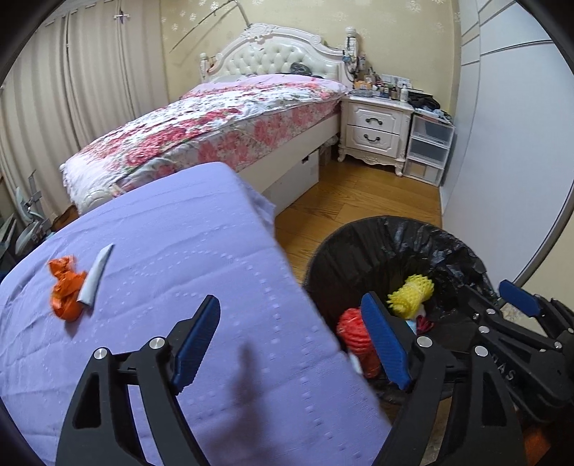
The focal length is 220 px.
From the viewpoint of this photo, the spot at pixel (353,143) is 61 inches away.
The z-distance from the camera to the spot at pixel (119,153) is 18 inches.
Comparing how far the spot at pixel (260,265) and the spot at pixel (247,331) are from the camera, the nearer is the spot at pixel (247,331).
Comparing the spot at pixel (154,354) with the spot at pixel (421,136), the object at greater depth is the spot at pixel (421,136).
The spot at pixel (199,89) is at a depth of 70 inches.
